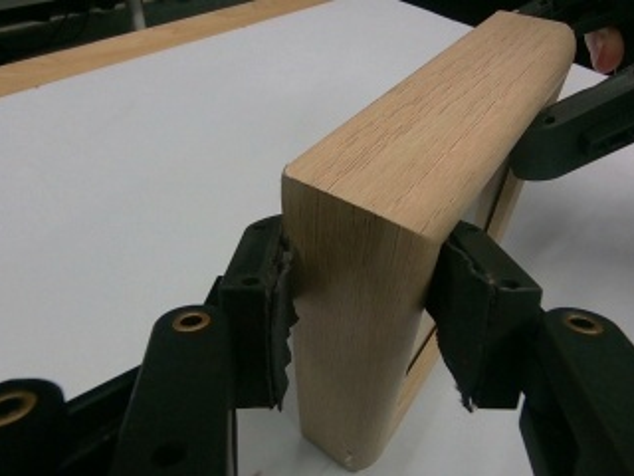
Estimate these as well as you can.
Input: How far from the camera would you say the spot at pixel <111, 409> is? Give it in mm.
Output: 66 millimetres
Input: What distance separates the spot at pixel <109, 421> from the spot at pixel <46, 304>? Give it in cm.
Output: 15.8 centimetres
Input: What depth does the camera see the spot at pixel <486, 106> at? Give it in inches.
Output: 4.0 inches
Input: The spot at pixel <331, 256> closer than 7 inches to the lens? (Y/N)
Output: Y
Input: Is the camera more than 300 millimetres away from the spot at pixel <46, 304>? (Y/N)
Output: N
